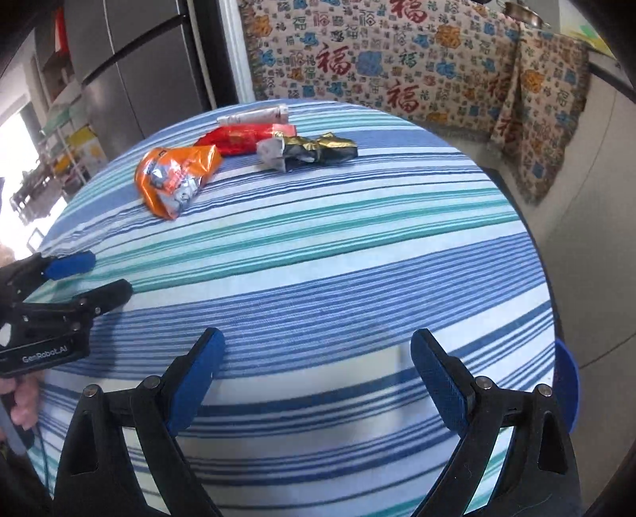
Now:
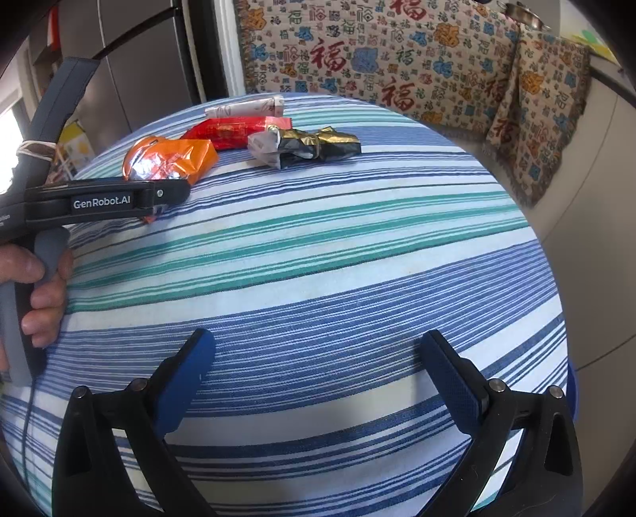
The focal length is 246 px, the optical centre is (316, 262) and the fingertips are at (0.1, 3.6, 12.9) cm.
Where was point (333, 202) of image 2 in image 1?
[331, 200]
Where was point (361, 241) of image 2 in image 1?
[354, 233]
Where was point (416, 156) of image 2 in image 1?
[411, 157]
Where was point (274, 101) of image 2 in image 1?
[279, 110]
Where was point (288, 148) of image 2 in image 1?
[291, 154]
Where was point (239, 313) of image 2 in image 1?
[247, 293]
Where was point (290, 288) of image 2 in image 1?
[291, 272]
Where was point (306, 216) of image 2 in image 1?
[307, 213]
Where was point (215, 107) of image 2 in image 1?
[226, 116]
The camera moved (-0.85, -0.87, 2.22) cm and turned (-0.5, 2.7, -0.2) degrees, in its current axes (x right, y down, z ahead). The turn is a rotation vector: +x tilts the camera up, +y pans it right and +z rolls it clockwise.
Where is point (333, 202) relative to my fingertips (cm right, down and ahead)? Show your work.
In image 1: (331, 200)
Lens distortion: small
Corrected for the turn = (331, 200) rotated by (0.5, -2.7, 0.2) degrees = (320, 198)
Disparity in x = 320 - 333 = -13 px
Pixels from centre = 320 - 316 = 4 px
Depth = (focal length * move right - pixels from centre * move ahead) / disparity = (246 * (-0.85) - 4 * 2.22) / (-13) = (-209.1 - 8.88) / (-13) = -217.98 / (-13) = 16.8 cm
Right of the camera = (x - centre x) * depth / focal length = (333 - 316) * 16.8 / 246 = 1.2 cm
Down from the camera = (y - centre y) * depth / focal length = (202 - 262) * 16.8 / 246 = -4.1 cm
From the fingertips = (right, down, depth) - fingertips = (1.2, -4.1, 16.8) - (0.1, 3.6, 12.9) = (1.1, -7.7, 3.9) cm
Between the fingers? no
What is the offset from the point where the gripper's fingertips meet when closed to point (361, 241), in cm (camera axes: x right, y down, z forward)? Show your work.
In image 1: (354, 233)
Lens distortion: small
Corrected for the turn = (354, 233) rotated by (0.5, -2.7, 0.2) degrees = (342, 231)
Disparity in x = 342 - 361 = -19 px
Pixels from centre = 342 - 316 = 26 px
Depth = (focal length * move right - pixels from centre * move ahead) / disparity = (246 * (-0.85) - 26 * 2.22) / (-19) = (-209.1 - 57.72) / (-19) = -266.82 / (-19) = 14.0 cm
Right of the camera = (x - centre x) * depth / focal length = (361 - 316) * 14.0 / 246 = 2.6 cm
Down from the camera = (y - centre y) * depth / focal length = (241 - 262) * 14.0 / 246 = -1.2 cm
From the fingertips = (right, down, depth) - fingertips = (2.6, -1.2, 14.0) - (0.1, 3.6, 12.9) = (2.5, -4.8, 1.1) cm
Between the fingers? no
